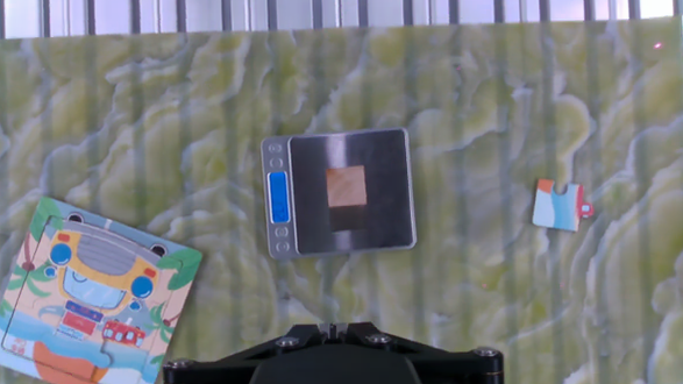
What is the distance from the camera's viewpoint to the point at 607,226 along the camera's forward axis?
471 mm

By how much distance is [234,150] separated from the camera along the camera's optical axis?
0.467 meters

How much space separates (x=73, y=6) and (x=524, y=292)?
0.474m

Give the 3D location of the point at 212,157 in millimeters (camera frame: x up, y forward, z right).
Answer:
(30, 467, -115)

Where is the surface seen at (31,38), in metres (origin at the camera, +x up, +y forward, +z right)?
(0.136, 0.466, -0.274)

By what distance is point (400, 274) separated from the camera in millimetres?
467

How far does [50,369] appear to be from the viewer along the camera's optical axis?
456mm

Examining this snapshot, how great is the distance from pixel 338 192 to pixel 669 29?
1.096 ft

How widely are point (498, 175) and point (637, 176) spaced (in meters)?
0.123

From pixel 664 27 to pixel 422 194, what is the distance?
0.264 meters

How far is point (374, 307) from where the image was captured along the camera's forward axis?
466 mm

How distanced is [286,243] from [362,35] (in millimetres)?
196

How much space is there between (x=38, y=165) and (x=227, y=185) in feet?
0.546

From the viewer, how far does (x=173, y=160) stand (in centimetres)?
46.6

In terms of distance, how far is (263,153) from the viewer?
18.05 inches

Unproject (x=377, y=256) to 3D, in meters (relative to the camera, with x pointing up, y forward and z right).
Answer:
(-0.058, 0.467, 0.032)

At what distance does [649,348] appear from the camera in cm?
46.9

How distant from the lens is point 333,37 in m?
0.470
